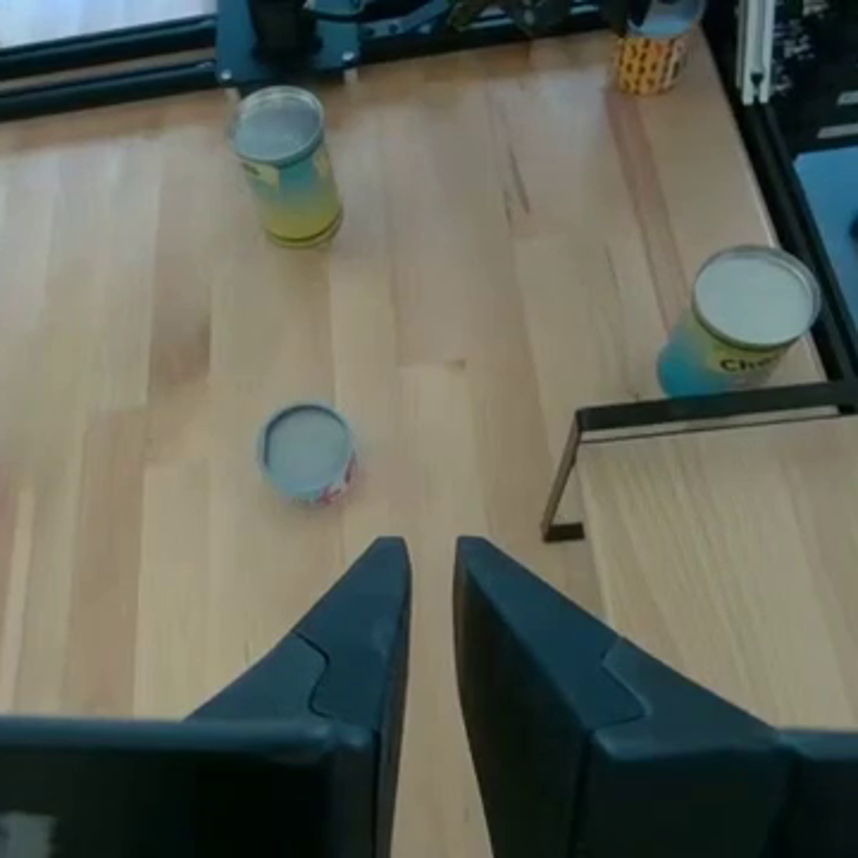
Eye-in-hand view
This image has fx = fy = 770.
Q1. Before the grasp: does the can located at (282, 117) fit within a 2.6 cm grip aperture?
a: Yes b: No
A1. b

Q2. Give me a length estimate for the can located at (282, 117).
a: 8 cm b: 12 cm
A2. b

